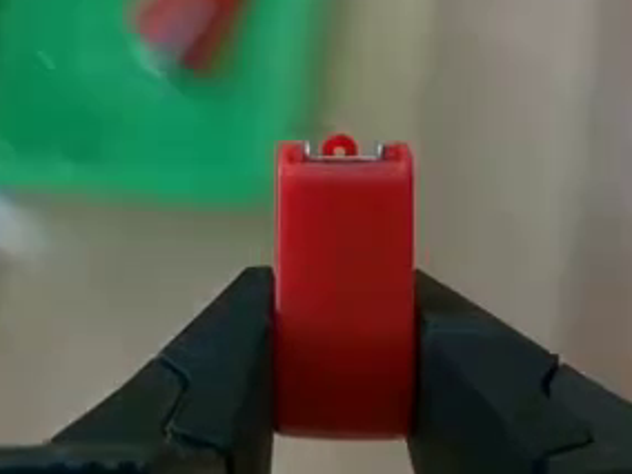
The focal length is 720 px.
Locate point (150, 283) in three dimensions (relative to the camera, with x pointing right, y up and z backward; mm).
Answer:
(-52, -14, -223)

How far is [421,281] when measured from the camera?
0.10 m

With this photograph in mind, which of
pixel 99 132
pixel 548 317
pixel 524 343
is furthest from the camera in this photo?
pixel 99 132

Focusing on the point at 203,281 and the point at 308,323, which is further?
the point at 203,281

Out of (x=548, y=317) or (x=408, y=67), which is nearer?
(x=548, y=317)

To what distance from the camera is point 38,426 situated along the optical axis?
0.23 meters

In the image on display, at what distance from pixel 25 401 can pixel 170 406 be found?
0.18 m

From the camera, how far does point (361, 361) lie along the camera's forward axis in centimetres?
8.8

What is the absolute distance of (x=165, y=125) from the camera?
0.756 feet

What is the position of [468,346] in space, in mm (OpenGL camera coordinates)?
(17, -12, -82)

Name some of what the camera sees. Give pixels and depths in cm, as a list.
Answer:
- red stapler (346, 285): 8.7 cm

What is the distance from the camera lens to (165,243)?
22.5cm

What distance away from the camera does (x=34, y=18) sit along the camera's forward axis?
0.26 m

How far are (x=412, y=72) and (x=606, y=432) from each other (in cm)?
16.1

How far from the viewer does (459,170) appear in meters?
0.20

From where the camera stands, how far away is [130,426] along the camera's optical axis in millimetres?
62

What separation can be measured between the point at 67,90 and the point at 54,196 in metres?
0.04

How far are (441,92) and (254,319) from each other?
138 millimetres
